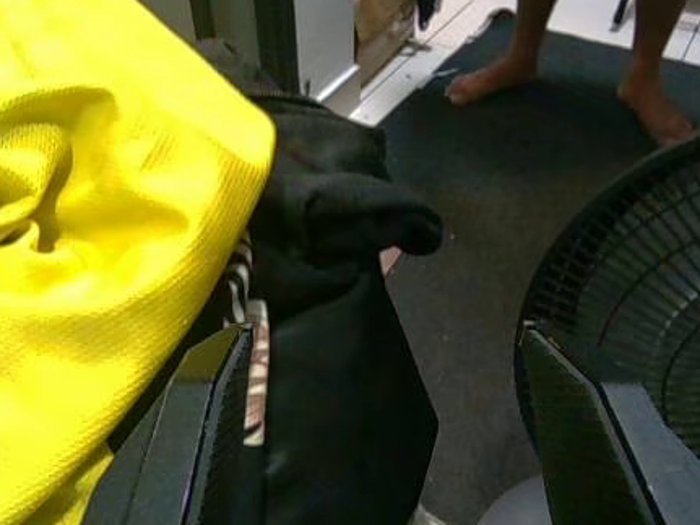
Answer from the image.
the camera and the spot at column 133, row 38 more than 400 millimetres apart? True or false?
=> False
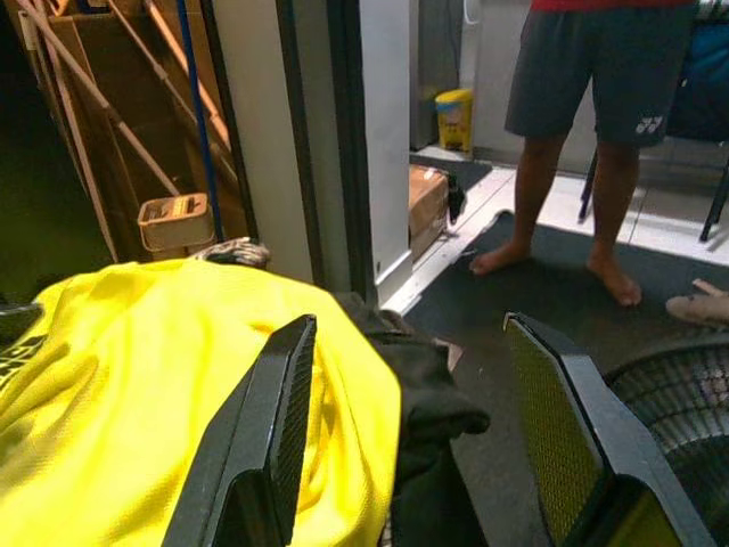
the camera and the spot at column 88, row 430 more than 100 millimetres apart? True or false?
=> True
